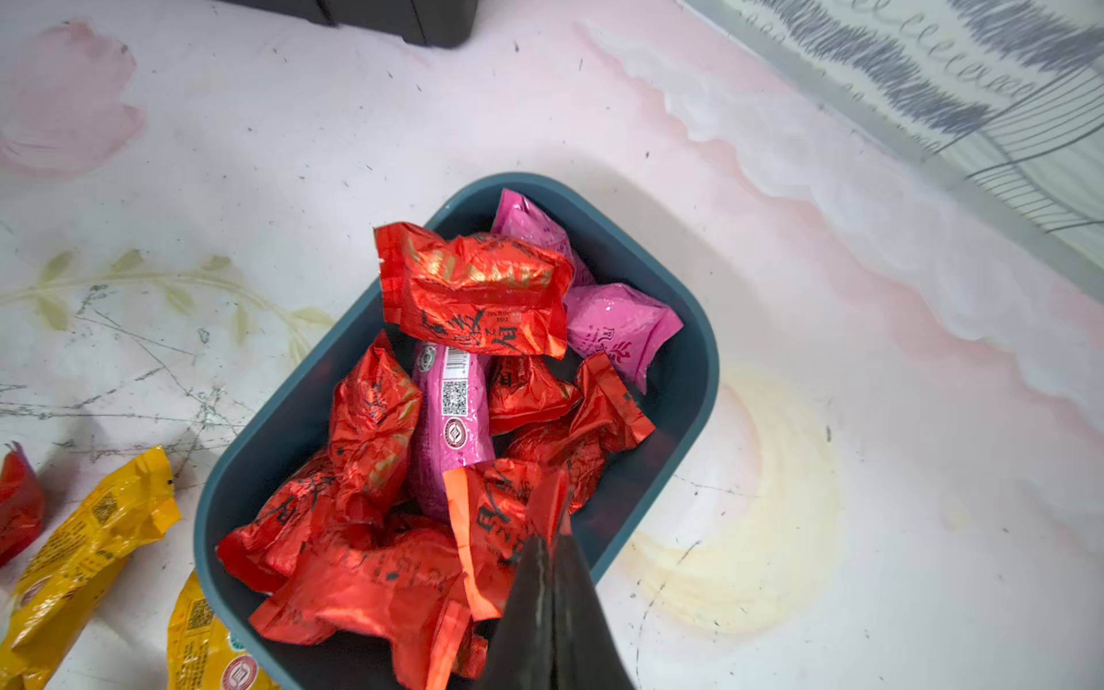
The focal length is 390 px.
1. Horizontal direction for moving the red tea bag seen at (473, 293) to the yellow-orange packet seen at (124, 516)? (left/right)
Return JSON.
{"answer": "left"}
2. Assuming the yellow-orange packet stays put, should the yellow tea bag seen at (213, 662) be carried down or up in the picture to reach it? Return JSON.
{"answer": "up"}
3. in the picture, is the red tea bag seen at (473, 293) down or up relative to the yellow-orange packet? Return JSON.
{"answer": "up"}
